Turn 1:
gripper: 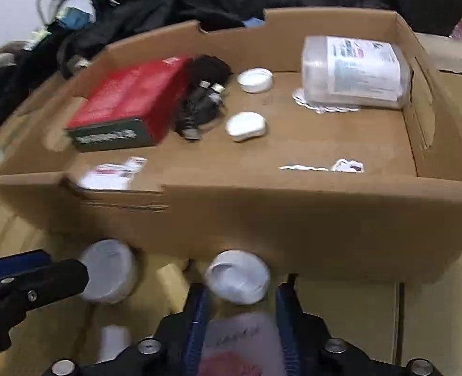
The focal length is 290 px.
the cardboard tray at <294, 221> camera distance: 10.5 centimeters
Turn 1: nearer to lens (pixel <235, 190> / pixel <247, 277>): Pixel <235, 190>
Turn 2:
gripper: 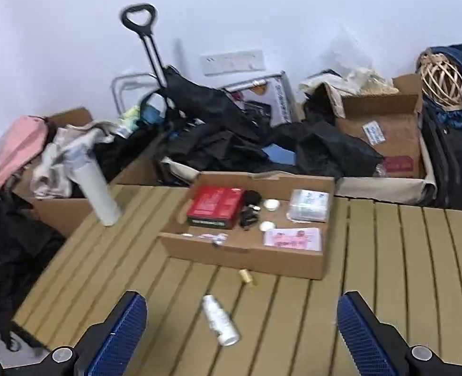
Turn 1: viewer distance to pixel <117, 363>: 6.6 centimeters
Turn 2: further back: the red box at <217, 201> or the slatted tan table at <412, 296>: The red box
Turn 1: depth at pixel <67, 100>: 25.5 centimeters
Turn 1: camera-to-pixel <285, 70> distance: 26.3 centimeters
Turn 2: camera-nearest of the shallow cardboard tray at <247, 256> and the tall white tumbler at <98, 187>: The shallow cardboard tray
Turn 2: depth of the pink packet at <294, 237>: 52.9 centimeters
